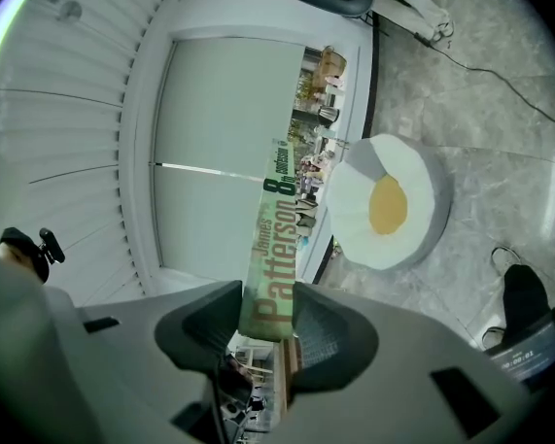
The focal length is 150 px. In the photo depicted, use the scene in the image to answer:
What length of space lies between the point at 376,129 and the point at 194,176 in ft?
6.972

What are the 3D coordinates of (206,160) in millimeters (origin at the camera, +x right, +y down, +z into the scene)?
(-832, -713, 1522)

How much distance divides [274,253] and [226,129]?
1744 millimetres

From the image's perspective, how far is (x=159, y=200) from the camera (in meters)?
1.678

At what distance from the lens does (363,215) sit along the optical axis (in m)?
1.054

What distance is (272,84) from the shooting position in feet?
3.958

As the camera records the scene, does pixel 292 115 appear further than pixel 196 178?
No

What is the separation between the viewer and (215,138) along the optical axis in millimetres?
1425

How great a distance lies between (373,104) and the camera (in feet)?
3.769

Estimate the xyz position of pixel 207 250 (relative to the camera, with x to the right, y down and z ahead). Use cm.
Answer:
(-102.2, 42.4, 201.1)

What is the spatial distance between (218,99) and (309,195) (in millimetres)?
1548

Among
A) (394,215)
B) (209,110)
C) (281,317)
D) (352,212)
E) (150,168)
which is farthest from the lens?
(150,168)

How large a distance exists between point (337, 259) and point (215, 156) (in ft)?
6.235

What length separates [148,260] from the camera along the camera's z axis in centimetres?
186.3

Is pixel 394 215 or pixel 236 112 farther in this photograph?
pixel 236 112

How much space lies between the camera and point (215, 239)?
6.371 feet

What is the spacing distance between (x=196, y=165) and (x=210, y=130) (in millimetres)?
445

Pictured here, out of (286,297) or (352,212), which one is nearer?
(286,297)

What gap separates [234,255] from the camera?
2054mm

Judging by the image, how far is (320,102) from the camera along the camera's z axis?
4.807ft

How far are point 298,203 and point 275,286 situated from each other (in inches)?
59.32

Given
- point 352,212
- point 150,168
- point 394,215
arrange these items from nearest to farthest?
point 394,215 → point 352,212 → point 150,168

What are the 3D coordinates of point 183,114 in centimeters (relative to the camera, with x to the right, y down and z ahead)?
(-110.4, -125.7, 127.0)
